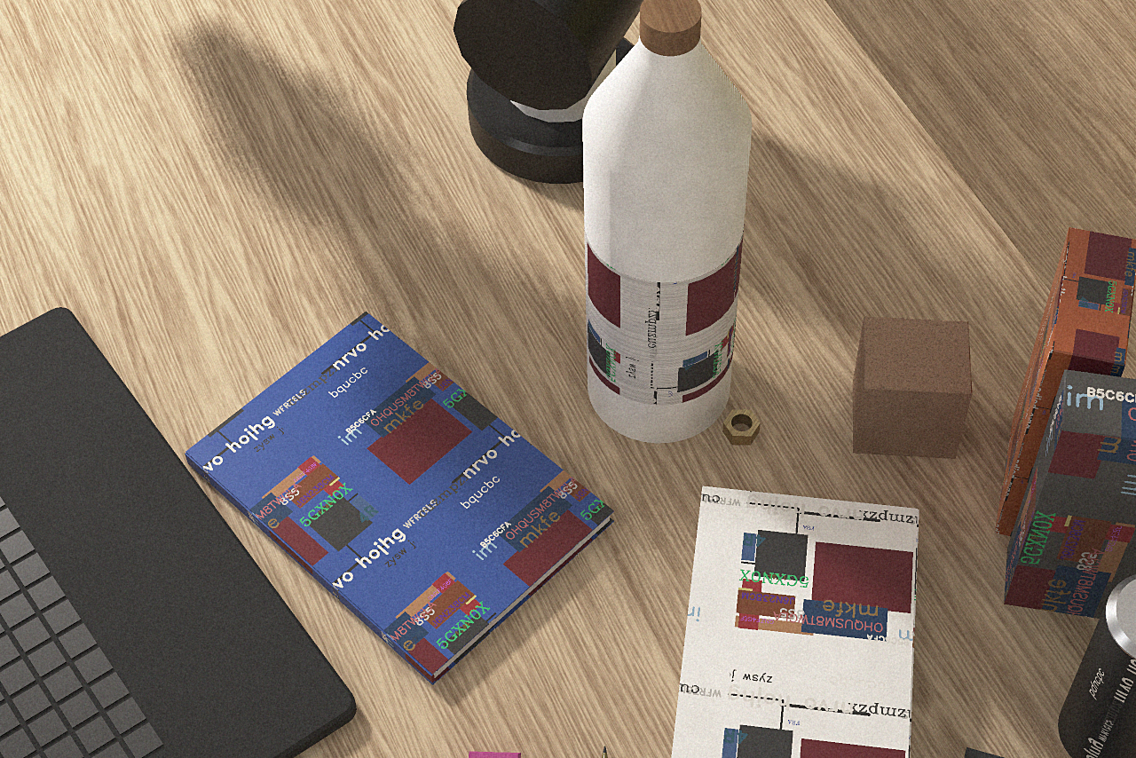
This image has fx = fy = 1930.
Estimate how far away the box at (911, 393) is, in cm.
117.8
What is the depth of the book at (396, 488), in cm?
120.1
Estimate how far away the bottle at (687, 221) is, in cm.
102.5
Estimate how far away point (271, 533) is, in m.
1.123
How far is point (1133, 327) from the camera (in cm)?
206.1
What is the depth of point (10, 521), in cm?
112.5
